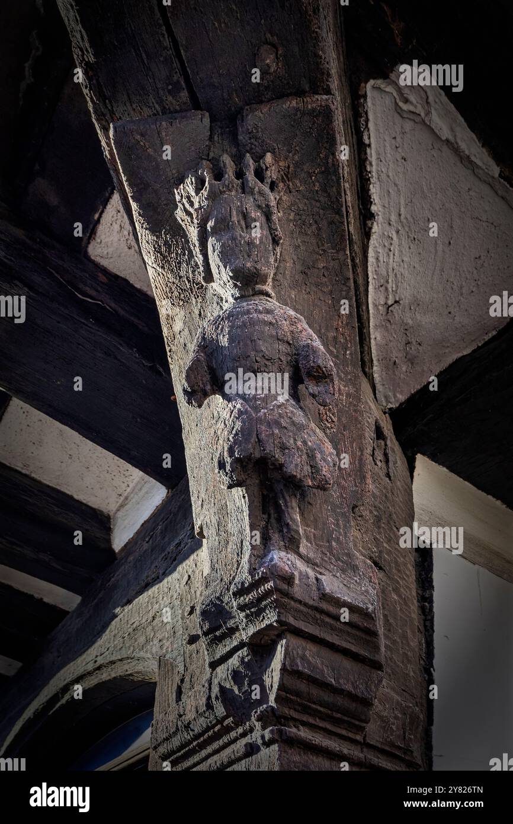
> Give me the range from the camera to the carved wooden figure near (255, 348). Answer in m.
1.57 m
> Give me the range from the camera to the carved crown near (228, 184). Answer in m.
1.69 m
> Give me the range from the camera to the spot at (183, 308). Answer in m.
1.80 m
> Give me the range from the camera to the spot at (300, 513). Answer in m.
1.58 m
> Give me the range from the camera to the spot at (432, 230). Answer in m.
1.92 m
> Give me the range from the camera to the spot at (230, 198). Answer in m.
1.66 m
